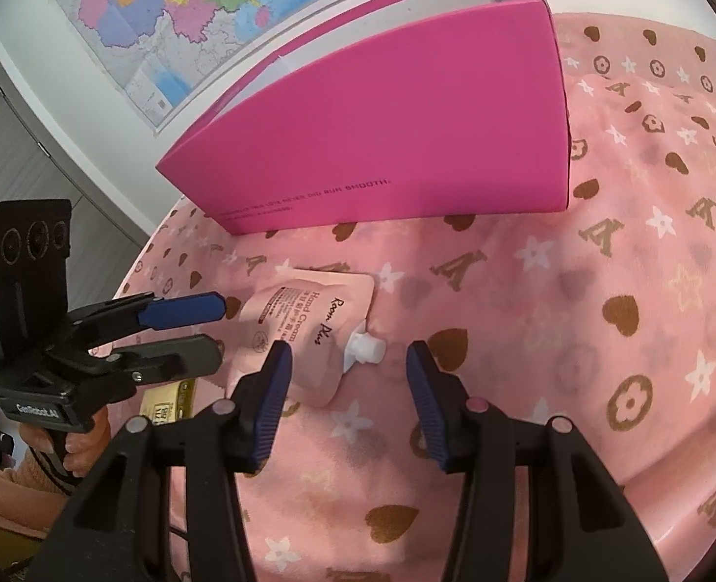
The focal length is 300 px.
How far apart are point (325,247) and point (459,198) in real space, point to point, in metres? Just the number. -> 0.093
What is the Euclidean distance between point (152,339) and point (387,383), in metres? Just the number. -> 0.249
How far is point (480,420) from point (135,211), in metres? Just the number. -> 1.578
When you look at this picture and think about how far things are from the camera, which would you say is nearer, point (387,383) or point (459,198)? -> point (387,383)
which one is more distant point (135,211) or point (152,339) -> point (135,211)
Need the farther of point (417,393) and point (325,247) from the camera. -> point (325,247)
